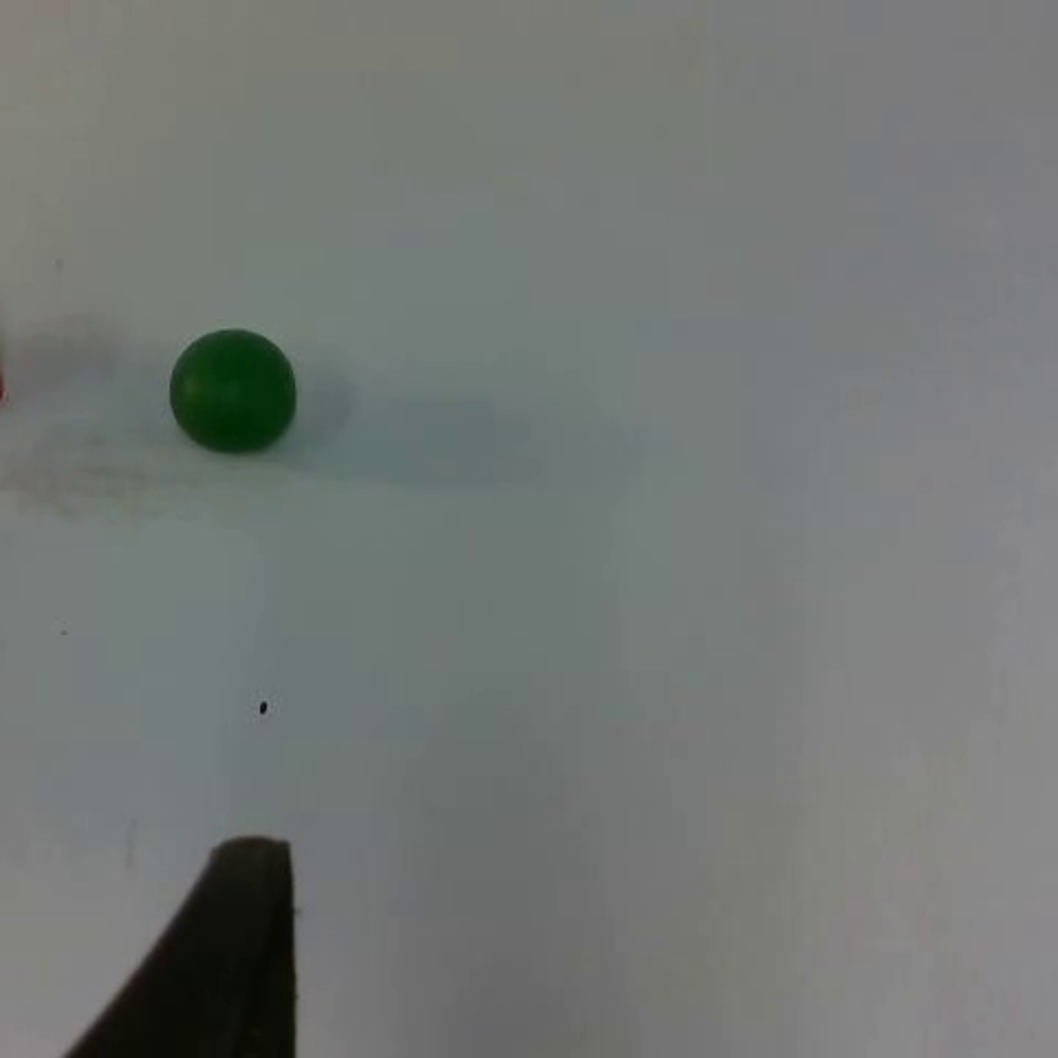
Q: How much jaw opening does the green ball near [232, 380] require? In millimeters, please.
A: roughly 43 millimetres
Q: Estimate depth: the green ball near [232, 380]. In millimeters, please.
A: roughly 455 millimetres
